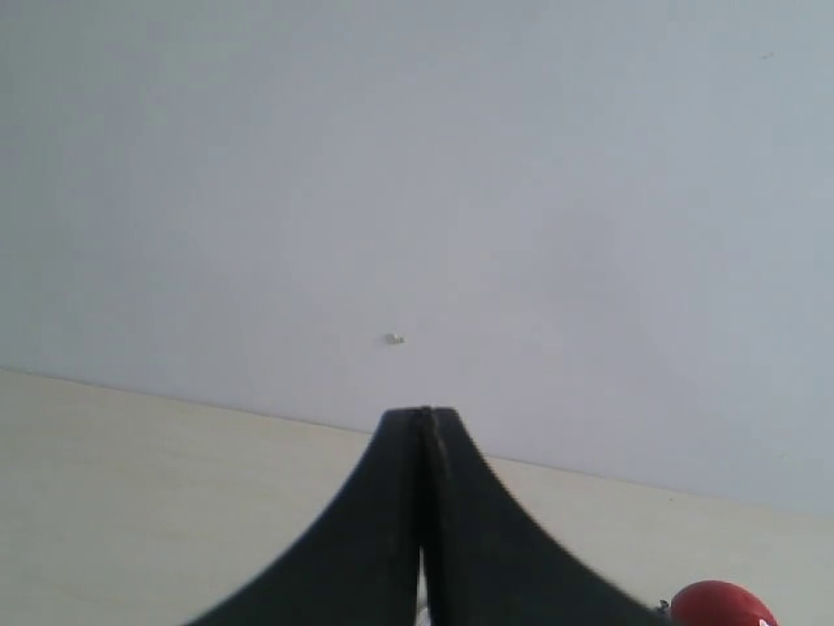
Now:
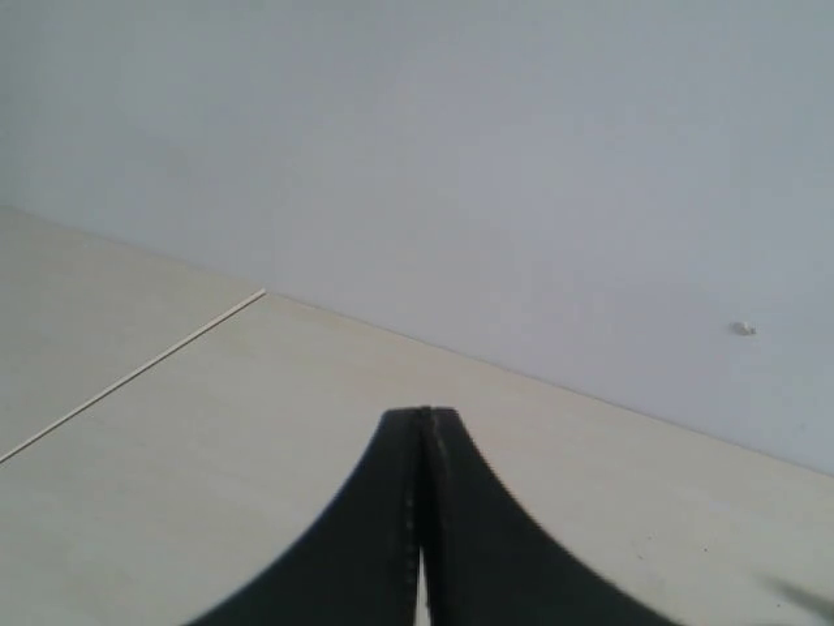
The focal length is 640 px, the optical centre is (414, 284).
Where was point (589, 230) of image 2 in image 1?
[253, 260]
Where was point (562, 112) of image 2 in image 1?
[214, 148]
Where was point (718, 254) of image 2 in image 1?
[367, 278]
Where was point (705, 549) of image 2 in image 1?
hidden
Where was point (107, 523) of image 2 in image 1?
out of view
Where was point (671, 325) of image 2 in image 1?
[335, 342]
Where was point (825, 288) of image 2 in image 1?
[450, 301]
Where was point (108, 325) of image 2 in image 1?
out of view
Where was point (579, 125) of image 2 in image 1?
[232, 161]
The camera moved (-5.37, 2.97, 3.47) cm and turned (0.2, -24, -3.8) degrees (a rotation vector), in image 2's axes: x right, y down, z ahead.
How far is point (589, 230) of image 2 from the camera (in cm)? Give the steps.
Same point in image 1: (253, 260)
Lens distortion: small
Corrected for the turn = (253, 260) rotated by (-0.2, 24, 3.8) degrees = (527, 261)
Parallax in x = 527 − 589 = -62 px
Pixels from centre = 527 − 414 = 113 px
Depth = (focal length × move right − pixels from centre × move ahead) ÷ parallax = (640 × (-5.37) − 113 × 3.47) ÷ (-62) = (-3436.8 − 392.11) ÷ (-62) = -3828.91 ÷ (-62) = 61.8 cm
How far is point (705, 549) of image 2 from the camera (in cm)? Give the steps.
Same point in image 1: hidden, so can't triangulate
Depth ≈ 49.9 cm
